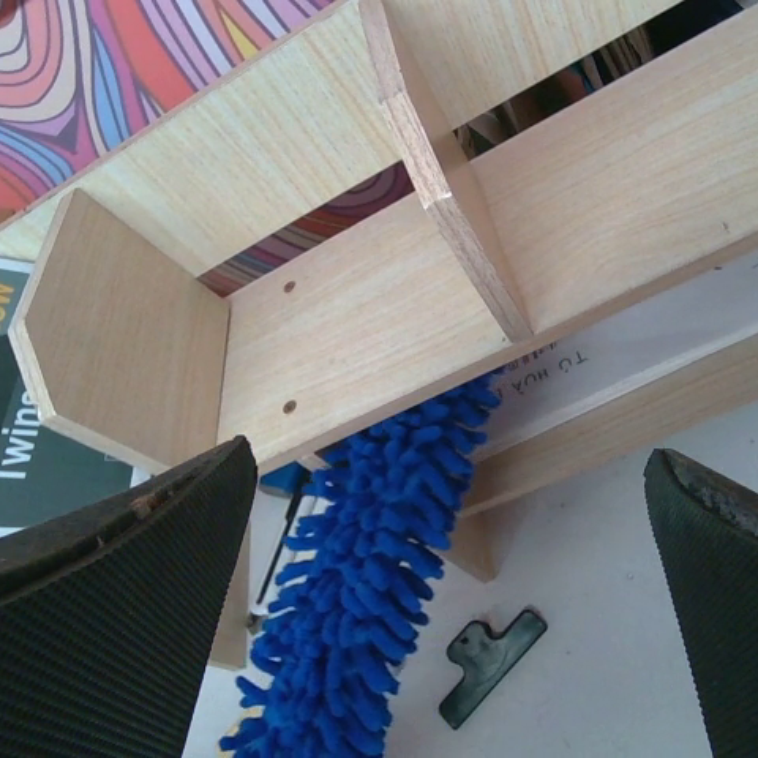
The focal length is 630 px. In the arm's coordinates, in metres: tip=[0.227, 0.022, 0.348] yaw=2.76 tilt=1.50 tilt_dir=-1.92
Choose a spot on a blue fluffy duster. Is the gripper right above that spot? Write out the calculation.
Blue fluffy duster: pixel (340, 627)
Spot straight below the gripper: (576, 579)
Error right in the image ~ -0.121 m
Error up in the image ~ 0.002 m
Image right, in the arm's axes = (cos(yaw), sin(yaw)) = (cos(2.76), sin(2.76)) = (-0.928, 0.372)
Image up, in the arm's axes = (-sin(yaw), cos(yaw)) = (-0.372, -0.928)
Move = error right * image right + error up * image up = -0.121 * (-0.928, 0.372) + 0.002 * (-0.372, -0.928) = (0.112, -0.047) m
New position = tip + move = (0.227, 0.022) + (0.112, -0.047) = (0.339, -0.025) m
Distance to move = sqrt(0.112**2 + (-0.047)**2) = 0.121 m
Lined up (within 0.02 m)? 0.121 >= 0.02, so no
